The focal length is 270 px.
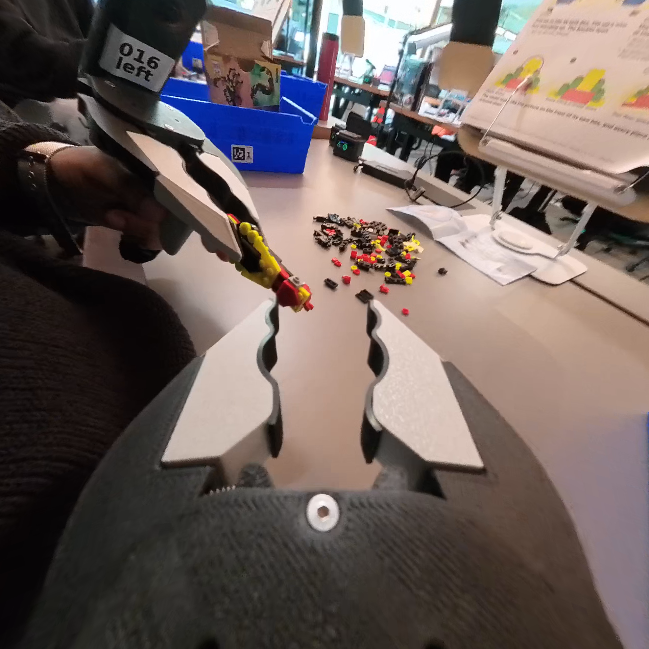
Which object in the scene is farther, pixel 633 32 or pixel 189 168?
pixel 633 32

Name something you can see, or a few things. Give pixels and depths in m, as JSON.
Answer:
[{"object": "stand", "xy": [551, 161], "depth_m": 0.368}]

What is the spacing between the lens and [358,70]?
2872 mm

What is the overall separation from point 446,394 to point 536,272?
1.613 ft

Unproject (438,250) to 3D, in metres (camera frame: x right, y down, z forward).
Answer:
(0.188, -0.122, 0.449)

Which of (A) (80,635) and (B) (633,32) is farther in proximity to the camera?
(B) (633,32)

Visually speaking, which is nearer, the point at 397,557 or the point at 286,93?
the point at 397,557

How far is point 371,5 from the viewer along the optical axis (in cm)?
468.2

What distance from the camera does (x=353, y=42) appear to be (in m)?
2.284

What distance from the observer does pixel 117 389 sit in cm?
15.9

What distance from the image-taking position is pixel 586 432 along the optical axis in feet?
0.783

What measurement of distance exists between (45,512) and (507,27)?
7237 mm

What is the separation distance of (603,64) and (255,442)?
58.9 cm

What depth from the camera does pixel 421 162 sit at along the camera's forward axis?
1.977 meters

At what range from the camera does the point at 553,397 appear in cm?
26.1

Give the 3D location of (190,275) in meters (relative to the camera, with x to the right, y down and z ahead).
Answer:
(-0.144, -0.053, 0.294)

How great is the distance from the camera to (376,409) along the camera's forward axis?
0.074 metres

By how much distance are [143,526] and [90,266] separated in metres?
0.319
